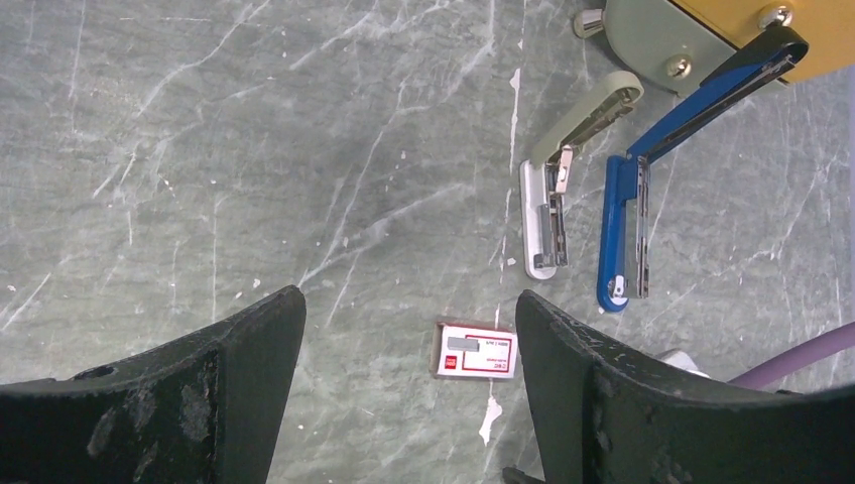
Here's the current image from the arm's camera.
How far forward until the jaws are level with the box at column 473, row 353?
6.7 cm.
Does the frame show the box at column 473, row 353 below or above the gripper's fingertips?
Below.
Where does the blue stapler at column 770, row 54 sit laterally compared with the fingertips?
25.7 cm right.
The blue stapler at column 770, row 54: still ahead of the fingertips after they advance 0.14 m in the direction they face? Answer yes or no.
Yes.
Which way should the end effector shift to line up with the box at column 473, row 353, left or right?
Right.
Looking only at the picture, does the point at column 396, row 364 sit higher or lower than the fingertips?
Lower.
